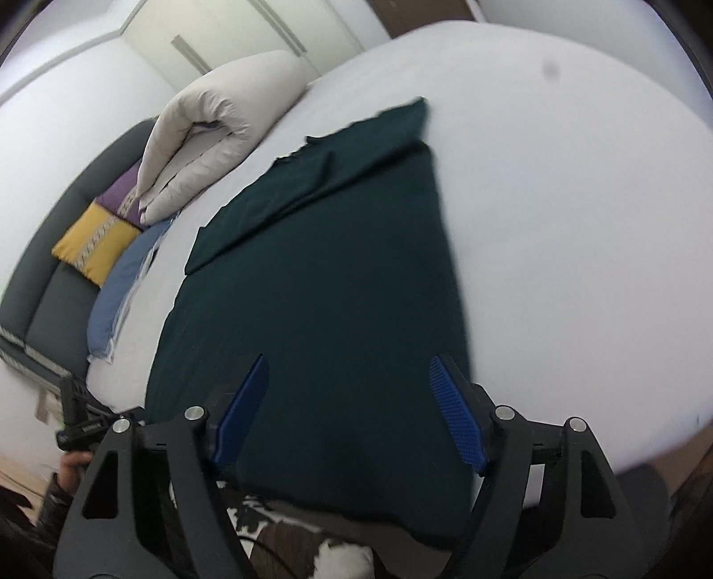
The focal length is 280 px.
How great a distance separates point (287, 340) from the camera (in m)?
0.258

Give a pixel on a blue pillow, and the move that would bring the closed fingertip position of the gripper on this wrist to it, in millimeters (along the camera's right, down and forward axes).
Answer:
(120, 285), offset (-1032, -75, 804)

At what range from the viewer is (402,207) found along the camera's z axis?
0.904 ft

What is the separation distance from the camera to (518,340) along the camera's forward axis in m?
0.155

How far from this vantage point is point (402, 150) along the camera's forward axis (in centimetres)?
31.8

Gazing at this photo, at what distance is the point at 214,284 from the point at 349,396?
322 millimetres

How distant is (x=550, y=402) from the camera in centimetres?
12.5

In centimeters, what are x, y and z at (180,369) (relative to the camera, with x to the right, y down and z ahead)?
(-24.5, 10.8, 33.6)

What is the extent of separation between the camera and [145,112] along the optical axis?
6.176 feet

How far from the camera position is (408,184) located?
29.1 cm

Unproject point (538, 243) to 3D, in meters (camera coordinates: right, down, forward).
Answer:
(0.146, -0.039, 0.179)

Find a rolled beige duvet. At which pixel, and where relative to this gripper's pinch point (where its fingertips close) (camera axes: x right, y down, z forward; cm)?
(214, 134), offset (-54.0, -66.9, 74.4)

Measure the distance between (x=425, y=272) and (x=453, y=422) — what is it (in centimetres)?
14.9

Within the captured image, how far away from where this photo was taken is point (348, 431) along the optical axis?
0.178 m

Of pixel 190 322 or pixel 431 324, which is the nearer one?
pixel 431 324

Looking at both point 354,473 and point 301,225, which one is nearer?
point 354,473

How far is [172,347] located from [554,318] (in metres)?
0.489

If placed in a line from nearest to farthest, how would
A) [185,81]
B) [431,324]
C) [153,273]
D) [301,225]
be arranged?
[431,324] < [301,225] < [153,273] < [185,81]

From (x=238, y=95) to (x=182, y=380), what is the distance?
37.38 inches
